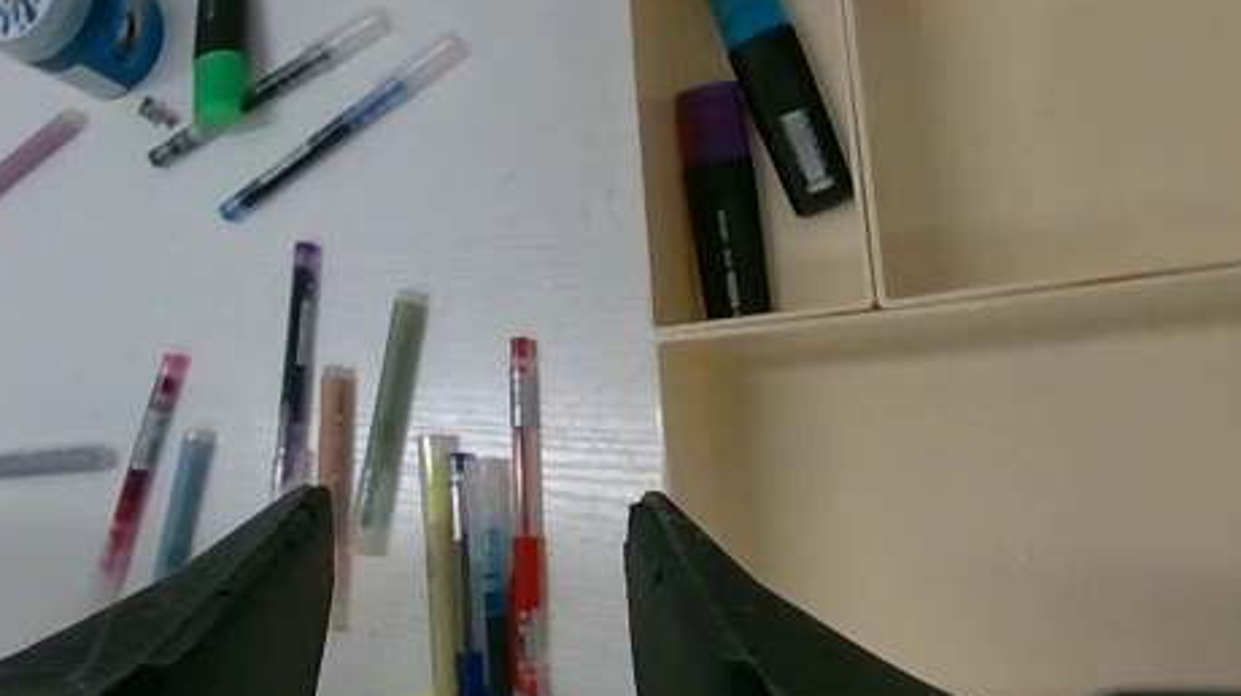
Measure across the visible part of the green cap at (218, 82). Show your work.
Actual span ≈ 3.7 cm
Edge pixels: (218, 52), (218, 128)
Span in pixels = 128 - 52 = 76 px
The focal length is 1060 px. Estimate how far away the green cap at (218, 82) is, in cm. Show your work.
Depth = focal length * actual span / span in pixels = 1060 * 3.7 / 76 = 51.6 cm
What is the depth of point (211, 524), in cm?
50.5
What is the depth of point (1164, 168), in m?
0.371
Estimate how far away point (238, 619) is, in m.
0.101
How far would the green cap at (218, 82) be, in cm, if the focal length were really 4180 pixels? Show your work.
Depth = focal length * actual span / span in pixels = 4180 * 3.7 / 76 = 203.5 cm
